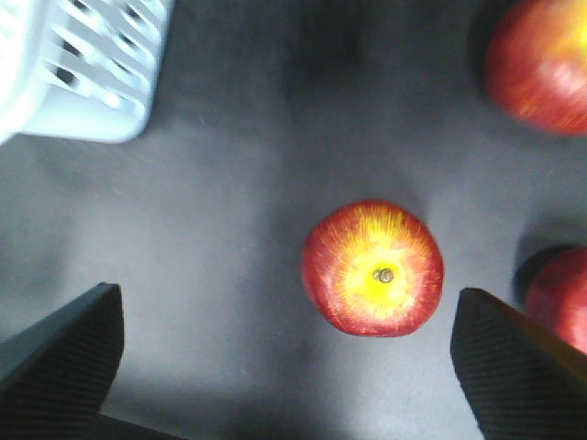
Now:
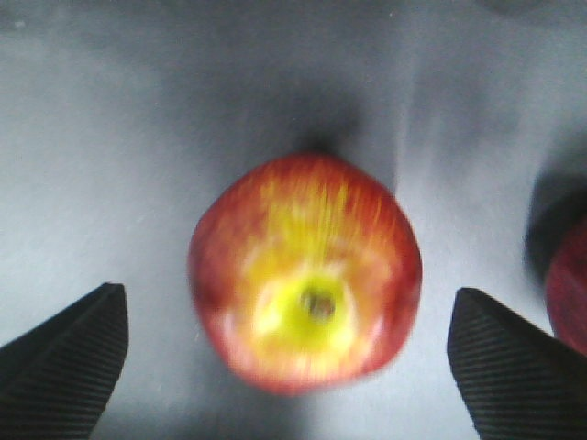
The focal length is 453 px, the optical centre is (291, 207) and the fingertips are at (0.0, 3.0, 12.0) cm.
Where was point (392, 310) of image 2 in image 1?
[426, 283]
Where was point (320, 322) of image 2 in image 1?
[384, 284]
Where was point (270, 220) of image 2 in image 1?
[360, 224]
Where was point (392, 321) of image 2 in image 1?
[426, 290]
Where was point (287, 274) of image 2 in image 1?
[368, 254]
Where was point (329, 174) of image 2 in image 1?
[392, 206]
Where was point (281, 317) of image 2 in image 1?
[362, 279]
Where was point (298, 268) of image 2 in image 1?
[374, 251]
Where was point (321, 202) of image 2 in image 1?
[388, 218]
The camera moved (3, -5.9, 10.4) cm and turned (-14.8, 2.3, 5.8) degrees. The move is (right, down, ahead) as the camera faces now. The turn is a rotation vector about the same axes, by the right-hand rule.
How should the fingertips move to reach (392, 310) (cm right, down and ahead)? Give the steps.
Same point in image 1: (426, 283)
Lens distortion: small
Corrected for the turn = (426, 283) rotated by (14.8, -2.3, -5.8) degrees = (407, 152)
Parallax in y = 152 − 310 = -158 px
Pixels from centre = 152 − 207 = -55 px
Depth = (focal length × move down − pixels from centre × move ahead) / parallax = (453 × (-5.9) − (-55) × 10.4) / (-158) = (-2672.7 − (-572)) / (-158) = -2100.7 / (-158) = 13.3 cm
Right of the camera = (x − centre x) × depth / focal length = (392 − 291) × 13.3 / 453 = 3.0 cm
Down from the camera = (y − centre y) × depth / focal length = (310 − 207) × 13.3 / 453 = 3.0 cm
From the fingertips = (right, down, depth) − fingertips = (3.0, 3.0, 13.3) − (0.0, 3.0, 12.0) = (3.0, 0.0, 1.3) cm
Between the fingers? maybe
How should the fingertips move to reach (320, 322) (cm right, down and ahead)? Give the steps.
Same point in image 1: (384, 284)
Lens distortion: small
Corrected for the turn = (384, 284) rotated by (14.8, -2.3, -5.8) degrees = (366, 157)
Parallax in y = 157 − 322 = -165 px
Pixels from centre = 157 − 207 = -50 px
Depth = (focal length × move down − pixels from centre × move ahead) / parallax = (453 × (-5.9) − (-50) × 10.4) / (-165) = (-2672.7 − (-520)) / (-165) = -2152.7 / (-165) = 13.0 cm
Right of the camera = (x − centre x) × depth / focal length = (320 − 291) × 13.0 / 453 = 0.8 cm
Down from the camera = (y − centre y) × depth / focal length = (322 − 207) × 13.0 / 453 = 3.3 cm
From the fingertips = (right, down, depth) − fingertips = (0.8, 3.3, 13.0) − (0.0, 3.0, 12.0) = (0.8, 0.3, 1.0) cm
Between the fingers? maybe
